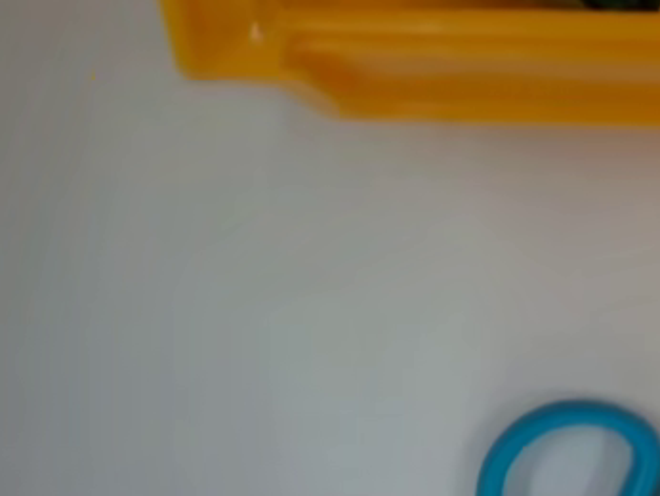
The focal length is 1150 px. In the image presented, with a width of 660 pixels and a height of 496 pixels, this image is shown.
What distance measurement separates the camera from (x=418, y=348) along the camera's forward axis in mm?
205

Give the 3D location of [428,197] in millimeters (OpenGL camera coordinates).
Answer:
(17, 9, -207)

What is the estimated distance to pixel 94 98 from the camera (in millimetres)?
216

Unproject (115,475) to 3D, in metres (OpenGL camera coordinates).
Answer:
(-0.040, -0.042, -0.211)

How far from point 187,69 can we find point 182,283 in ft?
0.23

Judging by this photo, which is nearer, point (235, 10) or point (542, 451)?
point (235, 10)

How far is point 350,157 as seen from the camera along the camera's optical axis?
0.21m

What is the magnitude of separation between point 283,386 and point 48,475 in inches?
1.89

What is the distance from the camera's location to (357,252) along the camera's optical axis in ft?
0.68

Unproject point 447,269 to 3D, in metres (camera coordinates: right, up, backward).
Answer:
(0.021, -0.004, -0.206)

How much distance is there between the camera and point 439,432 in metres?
0.20

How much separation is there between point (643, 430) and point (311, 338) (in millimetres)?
58

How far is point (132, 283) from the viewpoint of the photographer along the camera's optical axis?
213 mm

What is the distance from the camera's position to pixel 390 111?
174 millimetres

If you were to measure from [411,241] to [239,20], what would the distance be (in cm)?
6.8

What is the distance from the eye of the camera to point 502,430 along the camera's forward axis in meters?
0.20

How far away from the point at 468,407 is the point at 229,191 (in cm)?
5.8

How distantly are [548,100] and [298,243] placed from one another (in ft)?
0.19

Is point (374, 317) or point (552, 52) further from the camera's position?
point (374, 317)

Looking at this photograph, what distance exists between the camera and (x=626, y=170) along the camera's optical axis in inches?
7.97

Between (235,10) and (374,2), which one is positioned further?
(374,2)
